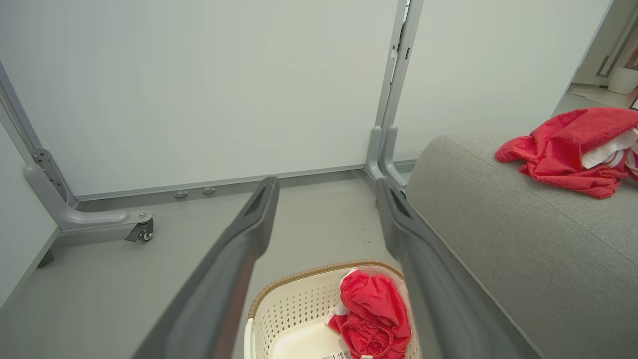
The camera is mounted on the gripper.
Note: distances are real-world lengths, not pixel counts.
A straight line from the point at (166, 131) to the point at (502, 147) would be 80.5 cm long.
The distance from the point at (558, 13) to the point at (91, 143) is 157.8 cm.
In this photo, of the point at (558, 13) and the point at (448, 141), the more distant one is the point at (558, 13).
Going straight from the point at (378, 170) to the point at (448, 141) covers 32.6 cm.
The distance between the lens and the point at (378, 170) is 89.5 cm.
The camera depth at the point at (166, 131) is 65.4 cm.
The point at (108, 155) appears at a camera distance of 63.5 cm.
